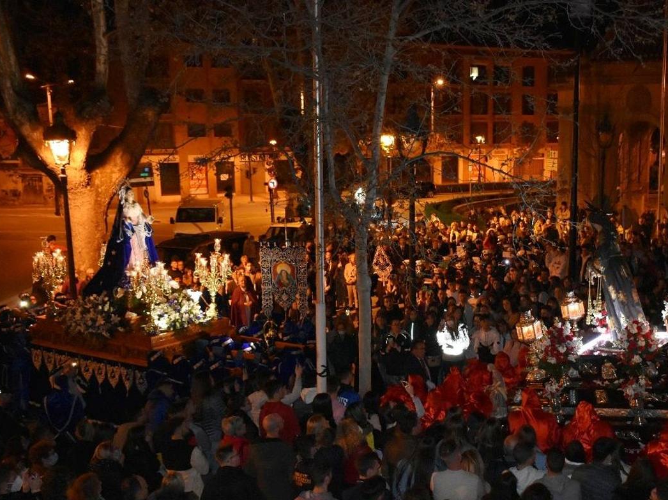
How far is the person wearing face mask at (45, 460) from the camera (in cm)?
743.8
